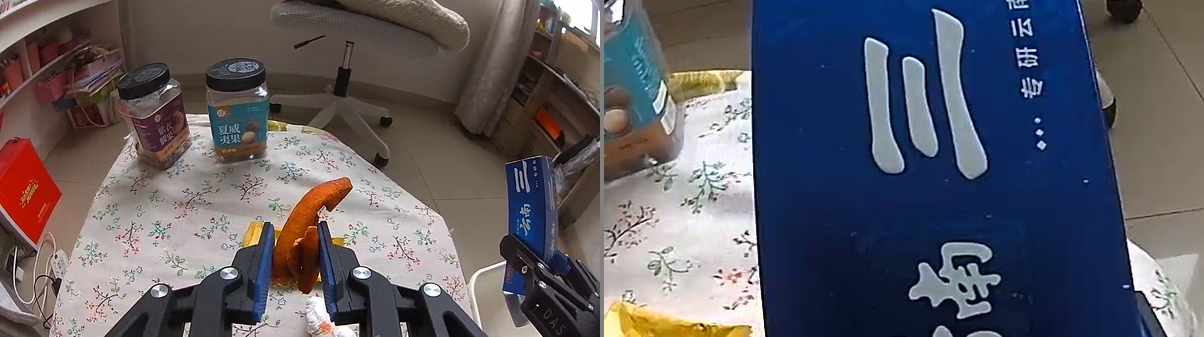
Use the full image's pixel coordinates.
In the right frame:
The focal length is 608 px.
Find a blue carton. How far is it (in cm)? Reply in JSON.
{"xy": [948, 223], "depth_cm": 9.3}
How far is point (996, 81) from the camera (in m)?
0.099
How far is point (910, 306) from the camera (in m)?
0.091
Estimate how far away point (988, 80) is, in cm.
9.9
